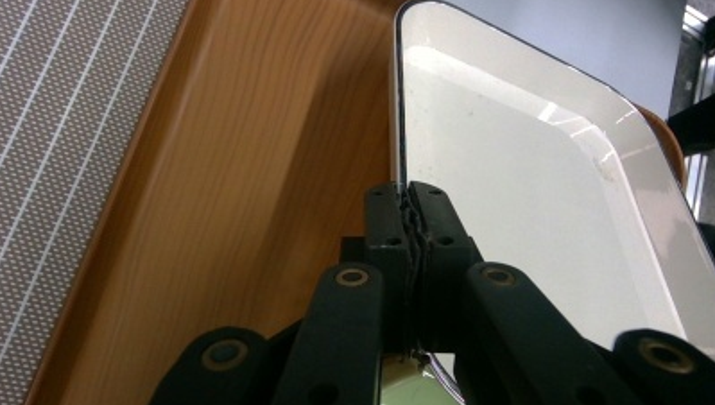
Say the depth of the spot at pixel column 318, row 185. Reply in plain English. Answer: Its depth is about 6.7 inches.
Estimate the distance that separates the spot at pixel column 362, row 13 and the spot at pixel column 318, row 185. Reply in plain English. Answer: Just about 3.4 inches.
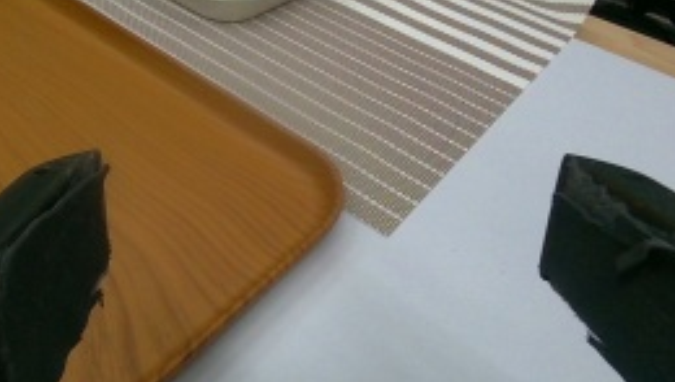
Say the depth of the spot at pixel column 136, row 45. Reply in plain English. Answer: Its depth is about 11.1 inches.
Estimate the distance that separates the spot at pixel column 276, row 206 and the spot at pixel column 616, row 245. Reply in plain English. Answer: Just about 6.3 inches.
